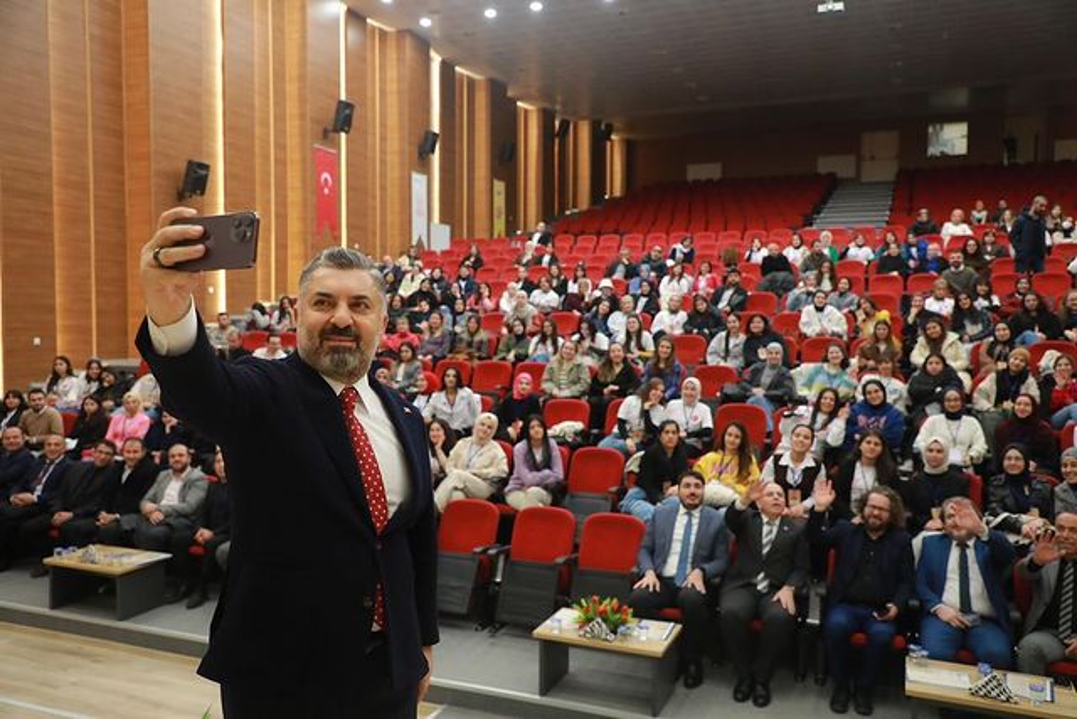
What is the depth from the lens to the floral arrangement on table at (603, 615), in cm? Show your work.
Edges: (575, 617), (633, 617)
Actual size across the view ≈ 25.9 cm
Size in pixels = 633 - 575 = 58 px
Focal length ≈ 800 px
Depth = focal length × actual size / size in pixels = 800 × 25.9 / 58 = 357.2 cm
